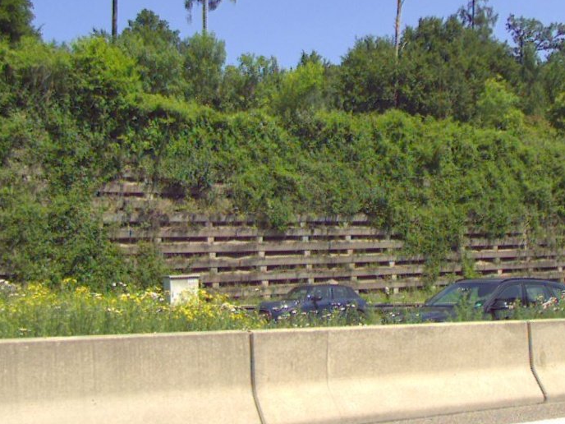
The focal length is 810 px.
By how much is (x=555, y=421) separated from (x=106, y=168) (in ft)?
84.9

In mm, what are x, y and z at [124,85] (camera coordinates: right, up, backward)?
(-6304, 4828, -31945)

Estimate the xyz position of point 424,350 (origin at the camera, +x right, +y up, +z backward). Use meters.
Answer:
(1.38, -1.31, -7.98)

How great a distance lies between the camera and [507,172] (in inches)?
1740

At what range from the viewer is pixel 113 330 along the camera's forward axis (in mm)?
6169

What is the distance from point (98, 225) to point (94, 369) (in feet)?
81.6

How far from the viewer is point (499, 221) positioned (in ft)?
141

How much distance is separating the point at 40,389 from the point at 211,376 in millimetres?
1441

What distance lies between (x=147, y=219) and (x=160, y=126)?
3933 millimetres

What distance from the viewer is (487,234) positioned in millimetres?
42374

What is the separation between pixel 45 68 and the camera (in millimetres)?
30777

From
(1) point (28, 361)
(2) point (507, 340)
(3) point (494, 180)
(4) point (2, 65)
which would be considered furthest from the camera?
(3) point (494, 180)

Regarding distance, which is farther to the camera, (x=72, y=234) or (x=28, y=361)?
(x=72, y=234)

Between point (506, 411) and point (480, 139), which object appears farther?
point (480, 139)

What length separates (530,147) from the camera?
150 feet

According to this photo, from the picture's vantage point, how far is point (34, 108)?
30179 mm

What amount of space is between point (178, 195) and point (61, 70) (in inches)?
258

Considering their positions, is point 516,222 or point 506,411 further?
point 516,222

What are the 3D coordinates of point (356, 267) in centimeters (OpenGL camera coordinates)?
(331, -244, -3696)

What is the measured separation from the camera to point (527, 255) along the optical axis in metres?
43.7

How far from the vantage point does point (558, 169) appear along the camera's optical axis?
46265 mm

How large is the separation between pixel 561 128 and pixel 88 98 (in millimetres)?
36888

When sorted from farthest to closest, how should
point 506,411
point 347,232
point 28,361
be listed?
point 347,232 > point 506,411 > point 28,361
